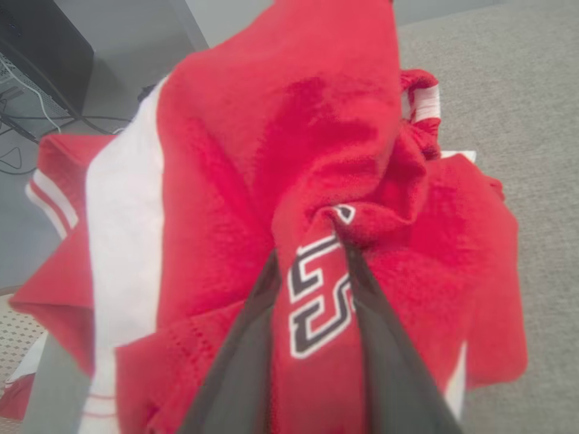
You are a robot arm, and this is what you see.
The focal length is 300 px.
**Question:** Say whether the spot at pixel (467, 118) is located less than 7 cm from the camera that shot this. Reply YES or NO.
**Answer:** NO

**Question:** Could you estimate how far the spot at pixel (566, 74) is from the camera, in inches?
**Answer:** Around 6.7 in

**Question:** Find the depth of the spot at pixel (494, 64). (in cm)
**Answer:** Around 19.4 cm

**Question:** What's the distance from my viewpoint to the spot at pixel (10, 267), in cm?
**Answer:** Around 90.3 cm

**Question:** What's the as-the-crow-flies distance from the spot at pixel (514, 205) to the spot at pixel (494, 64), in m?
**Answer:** Around 0.124 m

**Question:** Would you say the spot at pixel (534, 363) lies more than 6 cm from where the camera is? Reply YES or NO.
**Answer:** YES

